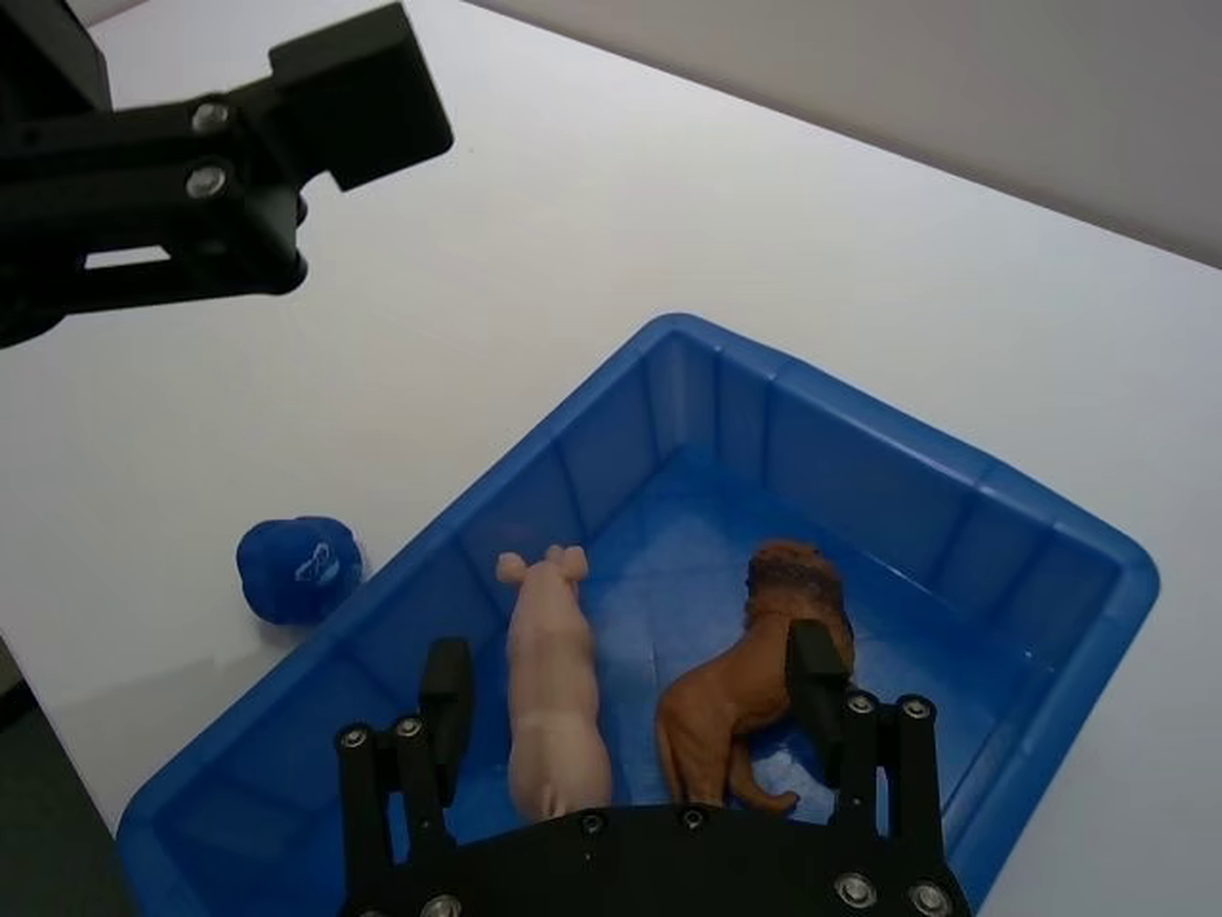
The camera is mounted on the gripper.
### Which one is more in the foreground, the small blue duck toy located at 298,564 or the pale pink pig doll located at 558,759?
pale pink pig doll

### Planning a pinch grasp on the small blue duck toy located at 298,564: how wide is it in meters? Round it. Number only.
0.05

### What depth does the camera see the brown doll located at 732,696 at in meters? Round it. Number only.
0.24

